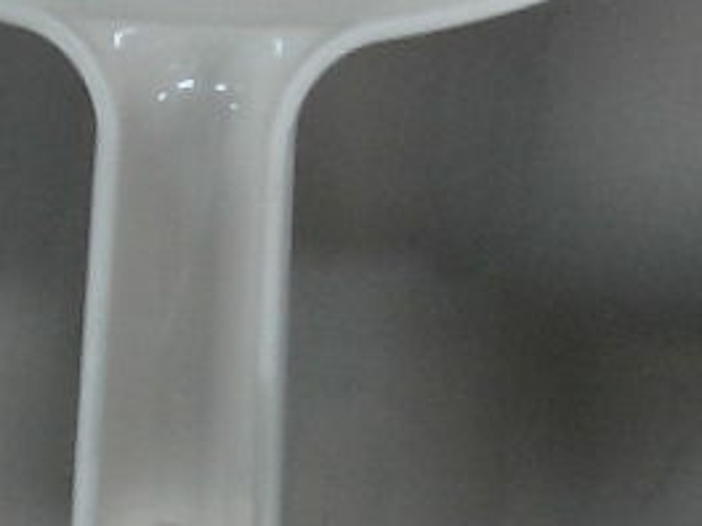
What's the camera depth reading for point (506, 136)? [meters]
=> 0.264 metres
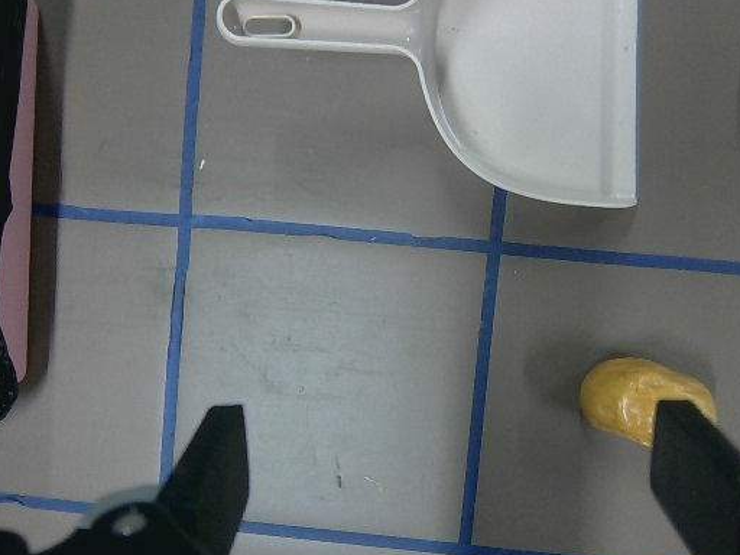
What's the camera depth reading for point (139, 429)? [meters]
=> 0.539 metres
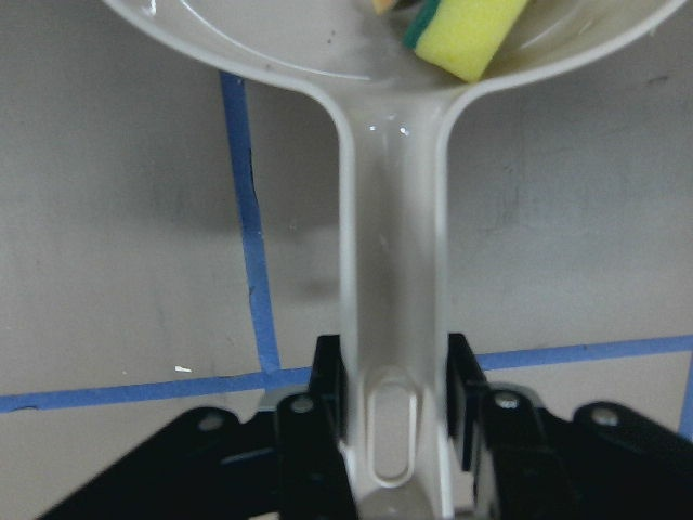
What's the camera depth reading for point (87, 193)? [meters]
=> 0.228 metres
